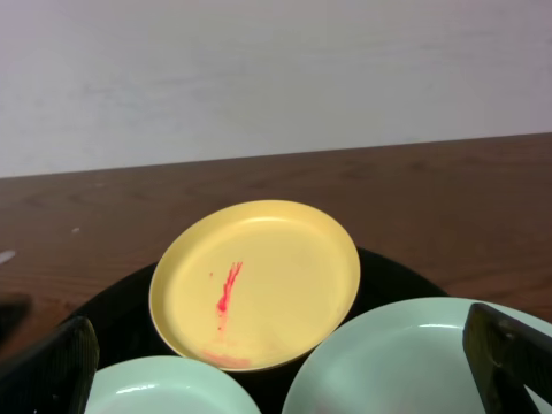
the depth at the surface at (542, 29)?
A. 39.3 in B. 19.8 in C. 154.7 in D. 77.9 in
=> B
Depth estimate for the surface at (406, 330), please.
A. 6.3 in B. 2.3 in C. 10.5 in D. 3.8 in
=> C
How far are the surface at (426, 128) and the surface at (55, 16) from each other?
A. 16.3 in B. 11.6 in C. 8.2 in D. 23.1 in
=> D
